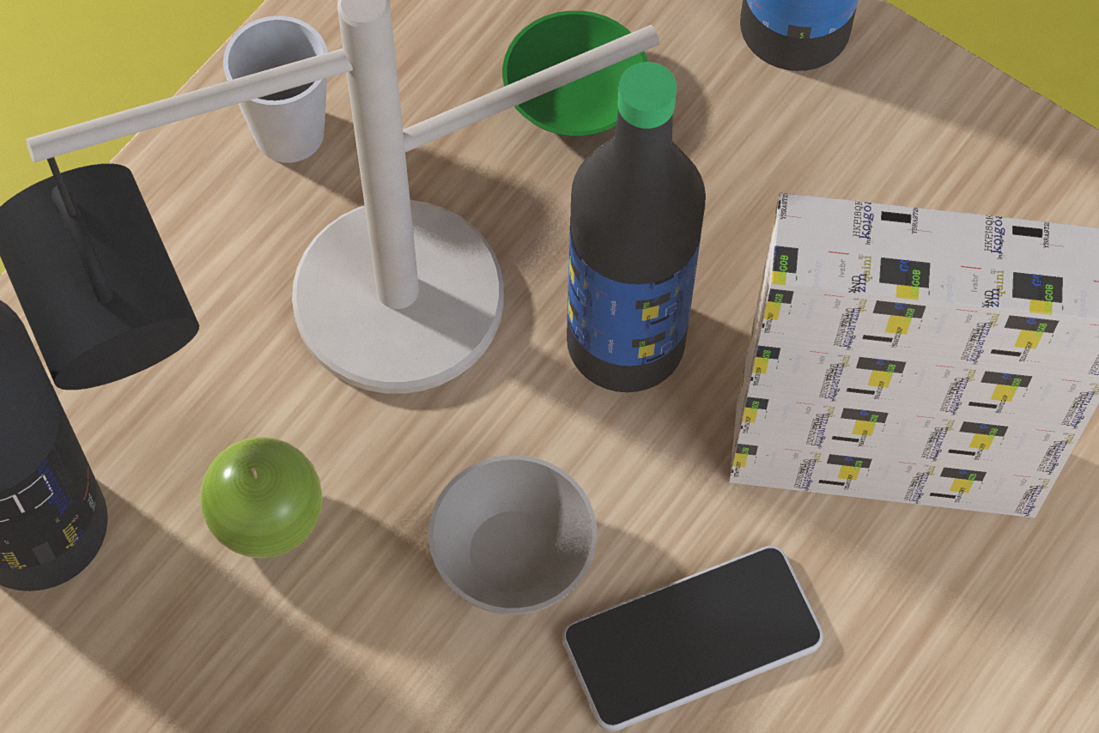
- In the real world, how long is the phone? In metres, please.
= 0.15
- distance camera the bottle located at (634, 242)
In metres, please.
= 1.25
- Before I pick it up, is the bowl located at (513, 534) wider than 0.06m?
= yes
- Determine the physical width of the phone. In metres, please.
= 0.07
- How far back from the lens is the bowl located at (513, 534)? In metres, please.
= 1.38
